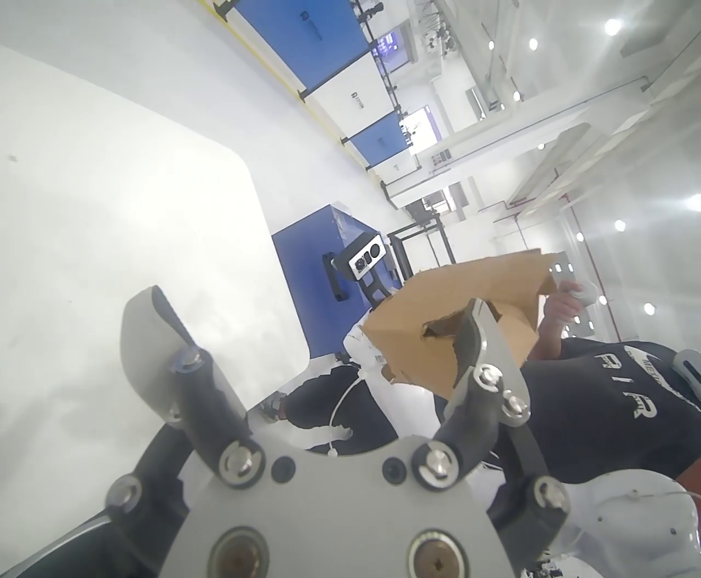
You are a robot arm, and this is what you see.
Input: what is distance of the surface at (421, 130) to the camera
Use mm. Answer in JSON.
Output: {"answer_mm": 5653}
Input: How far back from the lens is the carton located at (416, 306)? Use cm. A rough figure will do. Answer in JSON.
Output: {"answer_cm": 20}
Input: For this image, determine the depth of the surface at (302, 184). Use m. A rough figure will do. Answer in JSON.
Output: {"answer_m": 2.67}
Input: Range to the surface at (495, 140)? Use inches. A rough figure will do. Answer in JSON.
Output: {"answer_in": 196}
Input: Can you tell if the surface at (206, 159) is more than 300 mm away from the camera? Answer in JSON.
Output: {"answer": true}
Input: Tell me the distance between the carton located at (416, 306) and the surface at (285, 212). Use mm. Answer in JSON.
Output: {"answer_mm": 2167}
